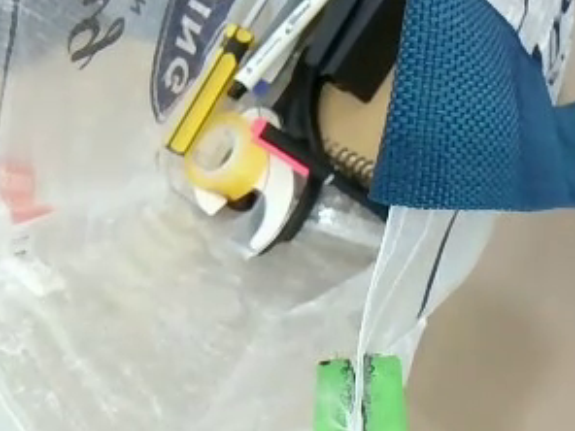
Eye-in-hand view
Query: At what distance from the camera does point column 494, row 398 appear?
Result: 37.9 centimetres
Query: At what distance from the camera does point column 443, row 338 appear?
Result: 38.7 centimetres
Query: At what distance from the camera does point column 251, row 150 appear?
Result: 36.6 centimetres
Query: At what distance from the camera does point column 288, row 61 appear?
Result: 36.8 centimetres
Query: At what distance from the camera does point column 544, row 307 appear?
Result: 37.7 centimetres
